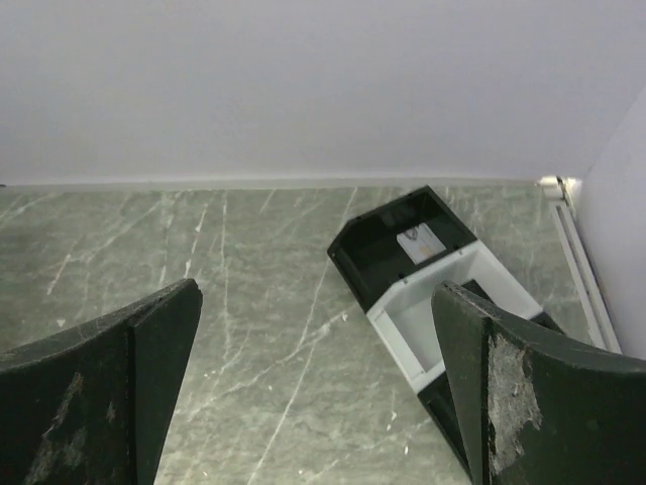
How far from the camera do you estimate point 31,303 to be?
63.2 centimetres

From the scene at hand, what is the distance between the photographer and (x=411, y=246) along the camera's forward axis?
0.640 m

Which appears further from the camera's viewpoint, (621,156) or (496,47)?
(621,156)

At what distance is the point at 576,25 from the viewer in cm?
48.2

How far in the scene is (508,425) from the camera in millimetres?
88

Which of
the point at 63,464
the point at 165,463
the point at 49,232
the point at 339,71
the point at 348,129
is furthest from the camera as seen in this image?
the point at 49,232

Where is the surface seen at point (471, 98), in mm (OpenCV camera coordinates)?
(207, -207, 579)

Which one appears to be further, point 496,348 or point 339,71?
point 339,71

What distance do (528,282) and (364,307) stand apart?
25.5 cm

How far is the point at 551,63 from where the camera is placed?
52.4 cm

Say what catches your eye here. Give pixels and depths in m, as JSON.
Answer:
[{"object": "black-and-white three-compartment tray", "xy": [414, 315], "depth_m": 0.574}]

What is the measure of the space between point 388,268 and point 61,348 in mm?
559

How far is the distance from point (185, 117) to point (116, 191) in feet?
0.791

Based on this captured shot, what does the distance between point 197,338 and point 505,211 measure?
1.753 feet

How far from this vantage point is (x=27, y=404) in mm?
65

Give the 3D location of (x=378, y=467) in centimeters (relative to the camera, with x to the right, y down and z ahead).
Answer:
(5.6, 27.0, 46.7)

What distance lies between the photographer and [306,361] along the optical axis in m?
0.547

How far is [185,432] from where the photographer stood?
505 mm
